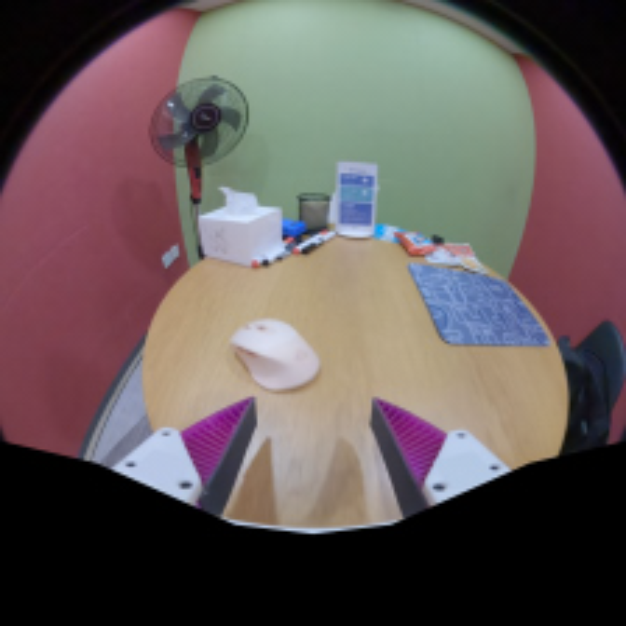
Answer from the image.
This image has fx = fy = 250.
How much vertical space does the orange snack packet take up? Its top is 0.034 meters up.
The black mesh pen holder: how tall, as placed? It's 0.099 meters tall.
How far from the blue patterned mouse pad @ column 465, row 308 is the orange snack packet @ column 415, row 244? Just about 0.238 meters.
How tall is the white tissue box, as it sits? It's 0.094 meters tall.
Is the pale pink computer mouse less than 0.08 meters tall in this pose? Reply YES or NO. YES
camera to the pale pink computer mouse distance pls Depth: 0.240 meters.
